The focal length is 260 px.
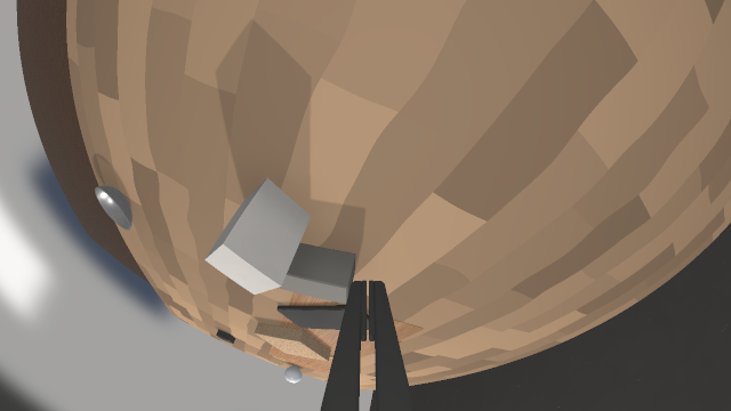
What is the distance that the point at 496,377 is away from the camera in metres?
0.520

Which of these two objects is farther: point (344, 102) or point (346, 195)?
point (346, 195)

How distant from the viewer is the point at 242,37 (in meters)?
0.129

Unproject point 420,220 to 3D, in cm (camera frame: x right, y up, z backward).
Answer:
(4.5, -1.3, -21.0)

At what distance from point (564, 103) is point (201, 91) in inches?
9.98

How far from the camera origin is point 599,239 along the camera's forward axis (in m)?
0.185

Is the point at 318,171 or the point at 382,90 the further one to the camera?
the point at 318,171

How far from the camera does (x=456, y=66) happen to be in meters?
0.126

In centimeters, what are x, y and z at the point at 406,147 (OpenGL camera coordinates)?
(2.7, 3.8, -16.8)

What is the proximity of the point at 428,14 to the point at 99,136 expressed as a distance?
0.399 meters

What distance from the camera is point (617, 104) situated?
10.7 cm

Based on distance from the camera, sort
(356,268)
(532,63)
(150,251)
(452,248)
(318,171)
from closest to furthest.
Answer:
(532,63) < (318,171) < (452,248) < (356,268) < (150,251)

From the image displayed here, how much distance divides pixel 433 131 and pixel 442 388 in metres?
0.841

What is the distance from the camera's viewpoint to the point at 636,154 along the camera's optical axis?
0.400 feet

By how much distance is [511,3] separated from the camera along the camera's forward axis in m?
0.093

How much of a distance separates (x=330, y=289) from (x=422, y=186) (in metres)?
0.126

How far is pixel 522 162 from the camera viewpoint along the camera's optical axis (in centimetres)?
15.6
